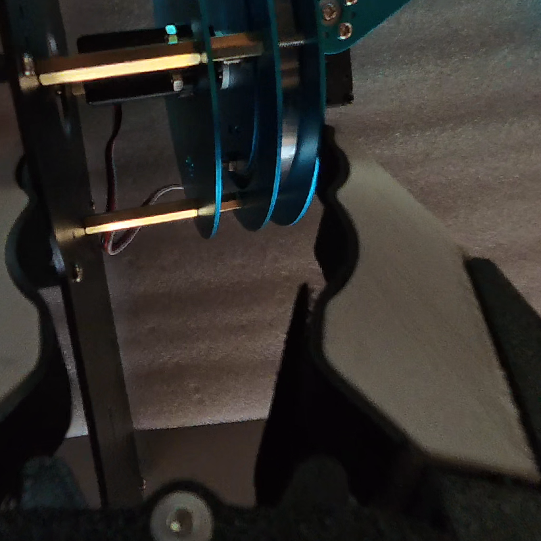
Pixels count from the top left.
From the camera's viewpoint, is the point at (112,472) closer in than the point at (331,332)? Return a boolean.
False
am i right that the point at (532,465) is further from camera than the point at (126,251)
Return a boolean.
False
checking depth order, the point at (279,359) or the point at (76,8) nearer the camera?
point at (76,8)
